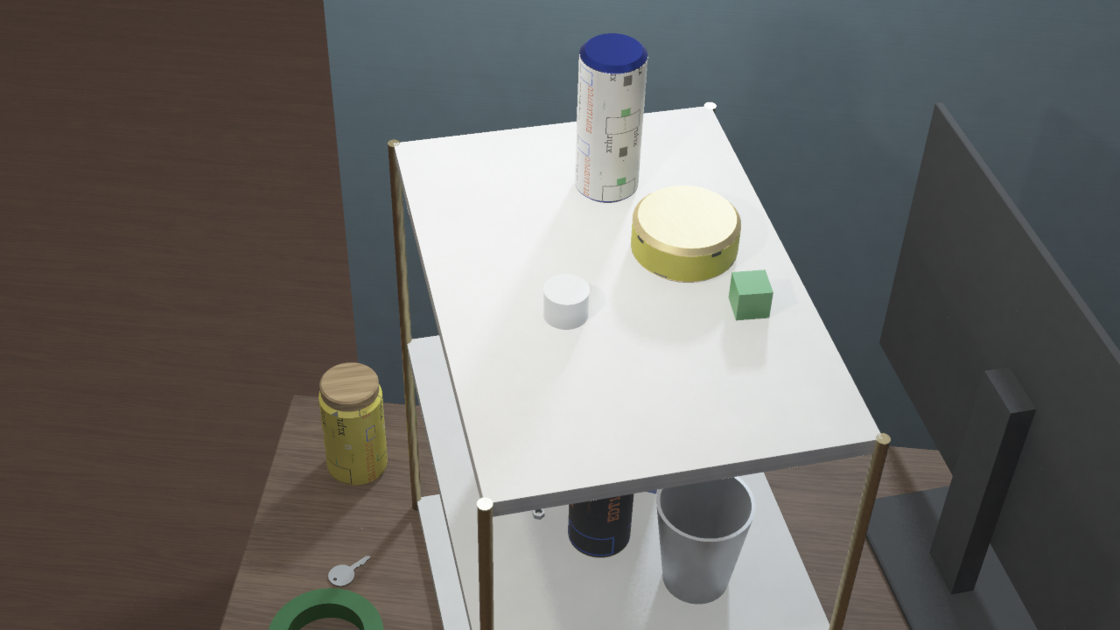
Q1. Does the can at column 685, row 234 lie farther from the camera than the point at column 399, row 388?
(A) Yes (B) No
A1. B

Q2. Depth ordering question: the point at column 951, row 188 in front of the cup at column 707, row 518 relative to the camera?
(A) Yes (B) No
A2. B

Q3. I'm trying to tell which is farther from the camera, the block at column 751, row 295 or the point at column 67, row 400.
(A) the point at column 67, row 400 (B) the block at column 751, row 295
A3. A

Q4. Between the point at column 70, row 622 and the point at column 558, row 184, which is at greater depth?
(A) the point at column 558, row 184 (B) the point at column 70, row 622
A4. B

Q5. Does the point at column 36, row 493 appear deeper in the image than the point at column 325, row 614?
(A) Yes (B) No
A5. A

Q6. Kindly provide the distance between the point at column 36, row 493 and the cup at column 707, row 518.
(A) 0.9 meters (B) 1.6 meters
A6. B

